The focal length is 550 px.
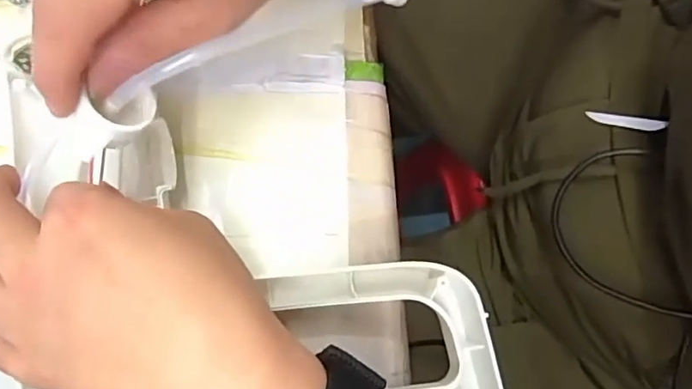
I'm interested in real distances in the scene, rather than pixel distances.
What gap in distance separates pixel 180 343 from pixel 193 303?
0.46 inches

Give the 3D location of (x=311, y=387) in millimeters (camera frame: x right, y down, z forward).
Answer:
(-10, 55, 158)

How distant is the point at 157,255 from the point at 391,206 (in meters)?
0.125

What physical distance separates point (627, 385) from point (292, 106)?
26.6cm

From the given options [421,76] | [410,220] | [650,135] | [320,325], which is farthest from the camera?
[410,220]

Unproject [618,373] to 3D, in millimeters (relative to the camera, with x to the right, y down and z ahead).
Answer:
(163, 107, 349)

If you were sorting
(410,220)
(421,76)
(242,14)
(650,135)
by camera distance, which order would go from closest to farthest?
(242,14), (650,135), (421,76), (410,220)

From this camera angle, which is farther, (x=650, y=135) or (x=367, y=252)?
(x=650, y=135)

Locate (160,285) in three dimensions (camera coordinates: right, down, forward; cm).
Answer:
(-5.5, 2.7, 15.8)

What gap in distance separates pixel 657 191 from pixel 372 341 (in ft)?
0.559

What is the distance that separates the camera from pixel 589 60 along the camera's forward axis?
34.5 cm

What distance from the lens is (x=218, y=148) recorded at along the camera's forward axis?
0.832 ft

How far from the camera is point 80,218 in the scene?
161 millimetres

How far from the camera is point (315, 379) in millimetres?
161

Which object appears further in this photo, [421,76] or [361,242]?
[421,76]

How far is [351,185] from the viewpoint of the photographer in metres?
0.256

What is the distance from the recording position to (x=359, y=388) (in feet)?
0.559

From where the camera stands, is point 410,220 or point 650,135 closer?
point 650,135

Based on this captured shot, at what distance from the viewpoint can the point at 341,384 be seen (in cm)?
16.8

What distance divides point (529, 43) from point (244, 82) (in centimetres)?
30.5

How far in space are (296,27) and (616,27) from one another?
0.655 feet

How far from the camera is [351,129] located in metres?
0.262

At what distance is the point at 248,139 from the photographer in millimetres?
255
